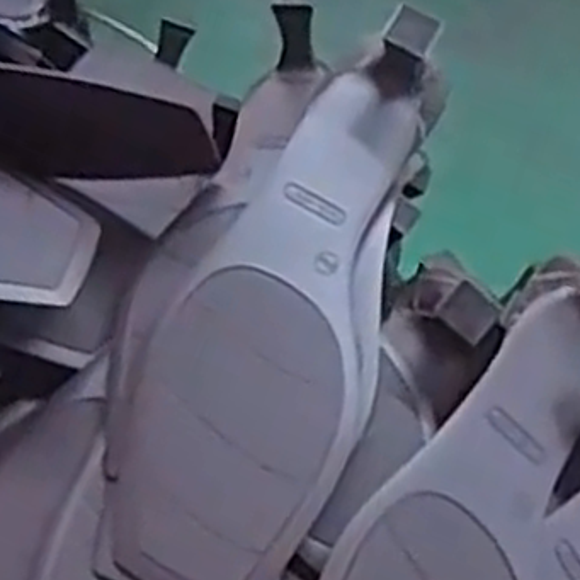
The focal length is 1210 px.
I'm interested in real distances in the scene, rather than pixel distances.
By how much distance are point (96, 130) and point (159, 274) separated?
0.153 meters

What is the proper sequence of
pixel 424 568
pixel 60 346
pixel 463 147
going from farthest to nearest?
pixel 463 147
pixel 60 346
pixel 424 568

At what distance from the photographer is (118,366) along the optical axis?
474 mm

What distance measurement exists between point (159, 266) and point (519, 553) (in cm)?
17.4

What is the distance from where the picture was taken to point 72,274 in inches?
17.69

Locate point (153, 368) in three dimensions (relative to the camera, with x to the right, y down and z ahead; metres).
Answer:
(-0.052, 0.030, 0.463)

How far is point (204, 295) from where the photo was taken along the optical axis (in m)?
0.466

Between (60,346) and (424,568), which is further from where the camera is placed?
(60,346)

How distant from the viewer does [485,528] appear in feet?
1.480

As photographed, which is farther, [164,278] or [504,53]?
[504,53]

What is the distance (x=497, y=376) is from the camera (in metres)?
0.473

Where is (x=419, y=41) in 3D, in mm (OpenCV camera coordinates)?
(52, -100, 482)

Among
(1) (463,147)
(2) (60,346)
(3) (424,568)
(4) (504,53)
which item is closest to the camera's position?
(3) (424,568)

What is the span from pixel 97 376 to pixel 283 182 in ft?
0.353

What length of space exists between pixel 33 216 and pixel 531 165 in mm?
426

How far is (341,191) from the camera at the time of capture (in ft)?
1.616

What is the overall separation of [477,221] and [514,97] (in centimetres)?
12.1

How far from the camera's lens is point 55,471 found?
1.503 feet

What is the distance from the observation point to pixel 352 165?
1.637 feet

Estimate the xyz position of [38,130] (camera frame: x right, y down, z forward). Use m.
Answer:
(-0.123, -0.078, 0.582)

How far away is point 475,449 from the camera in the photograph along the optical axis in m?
0.457

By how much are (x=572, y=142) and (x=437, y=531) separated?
17.23 inches
